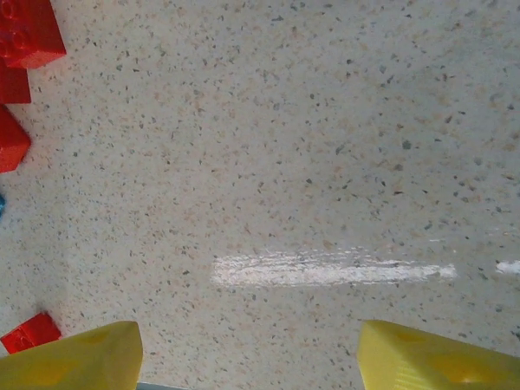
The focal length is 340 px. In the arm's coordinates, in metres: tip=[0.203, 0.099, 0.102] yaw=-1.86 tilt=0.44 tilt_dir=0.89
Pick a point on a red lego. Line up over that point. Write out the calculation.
Red lego: pixel (39, 331)
Spot straight below the gripper: (321, 229)
Gap right in the image ~ -0.235 m
Gap up in the image ~ -0.122 m
Image right, in the arm's axes = (cos(yaw), sin(yaw)) = (cos(-1.86), sin(-1.86)) = (-0.285, -0.958)
Image up, in the arm's axes = (-sin(yaw), cos(yaw)) = (0.958, -0.285)
Move = gap right * image right + gap up * image up = -0.235 * (-0.285, -0.958) + (-0.122) * (0.958, -0.285) = (-0.050, 0.260) m
Target = tip + move = (0.203, 0.099) + (-0.050, 0.260) = (0.153, 0.359) m
Distance to move = sqrt((-0.050)**2 + 0.260**2) = 0.265 m
Lined up before the move (within 0.02 m)? 0.265 >= 0.02, so no
